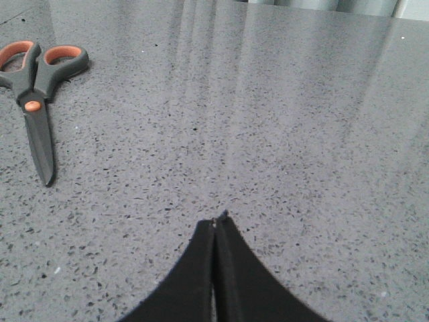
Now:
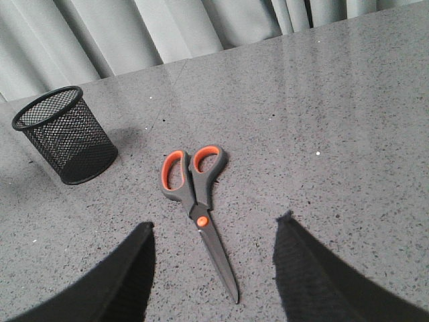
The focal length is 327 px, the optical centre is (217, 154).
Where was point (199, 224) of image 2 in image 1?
[27, 108]
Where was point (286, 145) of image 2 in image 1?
[161, 69]
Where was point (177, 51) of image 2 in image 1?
out of view
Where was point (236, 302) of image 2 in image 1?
[47, 186]
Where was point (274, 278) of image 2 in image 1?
[106, 169]
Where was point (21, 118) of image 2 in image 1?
out of view
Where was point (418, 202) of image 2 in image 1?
[272, 130]
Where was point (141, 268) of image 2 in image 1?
on the gripper
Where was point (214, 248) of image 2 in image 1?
[39, 132]
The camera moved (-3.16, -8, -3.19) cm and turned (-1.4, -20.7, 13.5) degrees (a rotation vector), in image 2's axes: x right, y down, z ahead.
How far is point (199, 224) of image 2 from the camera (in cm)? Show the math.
In image 1: (27, 108)
Lens distortion: small
Corrected for the turn = (27, 108) rotated by (1.4, 20.7, -13.5) degrees = (156, 133)
Shift in y = 133 - 224 = -91 px
Pixels from centre = 133 - 154 = -21 px
Depth = (focal length * move down - pixels from centre * move ahead) / shift = (327 * (-8) - (-21) * (-3.19)) / (-91) = (-2616 - 66.99) / (-91) = -2682.99 / (-91) = 29.5 cm
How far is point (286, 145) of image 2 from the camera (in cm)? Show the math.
In image 1: (161, 69)
Lens distortion: small
Corrected for the turn = (161, 69) rotated by (1.4, 20.7, -13.5) degrees = (260, 63)
Shift in y = 63 - 145 = -82 px
Pixels from centre = 63 - 154 = -91 px
Depth = (focal length * move down - pixels from centre * move ahead) / shift = (327 * (-8) - (-91) * (-3.19)) / (-82) = (-2616 - 290.29) / (-82) = -2906.29 / (-82) = 35.4 cm
